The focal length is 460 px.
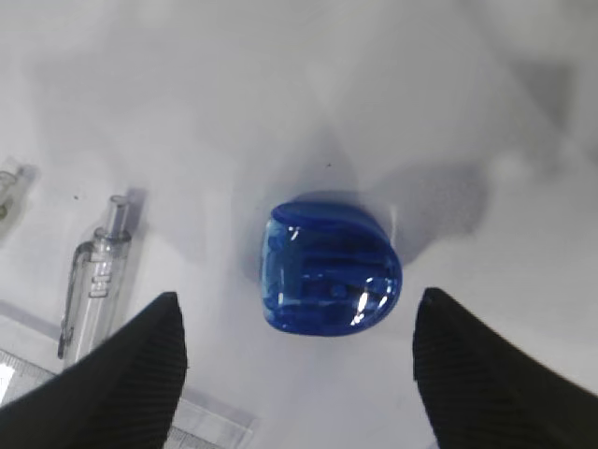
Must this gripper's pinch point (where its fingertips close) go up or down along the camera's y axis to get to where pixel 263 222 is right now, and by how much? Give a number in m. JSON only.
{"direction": "up", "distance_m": 0.021}

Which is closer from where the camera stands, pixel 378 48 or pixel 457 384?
pixel 457 384

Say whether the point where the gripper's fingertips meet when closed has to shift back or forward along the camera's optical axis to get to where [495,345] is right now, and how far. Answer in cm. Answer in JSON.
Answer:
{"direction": "back", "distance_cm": 3.3}

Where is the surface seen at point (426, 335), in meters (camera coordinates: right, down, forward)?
(0.030, 0.030, 0.109)

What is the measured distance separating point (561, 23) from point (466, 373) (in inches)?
3.82

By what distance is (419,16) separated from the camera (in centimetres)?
12.5

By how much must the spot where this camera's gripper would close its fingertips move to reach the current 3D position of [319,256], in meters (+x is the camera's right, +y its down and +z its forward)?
(0.006, -0.011, 0.008)

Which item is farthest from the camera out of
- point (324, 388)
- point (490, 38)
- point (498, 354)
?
point (324, 388)

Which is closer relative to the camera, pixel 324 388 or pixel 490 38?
pixel 490 38

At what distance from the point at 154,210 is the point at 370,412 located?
0.331ft

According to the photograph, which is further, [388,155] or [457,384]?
[388,155]

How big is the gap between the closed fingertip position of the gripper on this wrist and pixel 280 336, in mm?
38

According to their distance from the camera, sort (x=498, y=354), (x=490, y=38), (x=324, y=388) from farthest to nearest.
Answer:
(x=324, y=388) > (x=490, y=38) > (x=498, y=354)

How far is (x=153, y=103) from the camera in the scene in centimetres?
13.4

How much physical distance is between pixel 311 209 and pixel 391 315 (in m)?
0.048

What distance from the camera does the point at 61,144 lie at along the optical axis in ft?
0.455

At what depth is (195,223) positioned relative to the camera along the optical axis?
0.144m

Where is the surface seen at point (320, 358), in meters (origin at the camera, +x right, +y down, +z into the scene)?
(0.007, 0.051, 0.156)

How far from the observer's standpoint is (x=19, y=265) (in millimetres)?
150

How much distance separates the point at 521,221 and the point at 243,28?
100 millimetres

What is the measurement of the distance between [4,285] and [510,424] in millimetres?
153

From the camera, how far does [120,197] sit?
13.9cm

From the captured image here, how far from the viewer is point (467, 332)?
0.305 ft

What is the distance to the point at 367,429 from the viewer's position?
0.162 meters

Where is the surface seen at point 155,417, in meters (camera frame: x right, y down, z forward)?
(-0.031, 0.045, 0.098)

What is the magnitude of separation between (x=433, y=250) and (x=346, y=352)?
1.78 inches

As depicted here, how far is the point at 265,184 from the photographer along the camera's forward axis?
0.459 feet
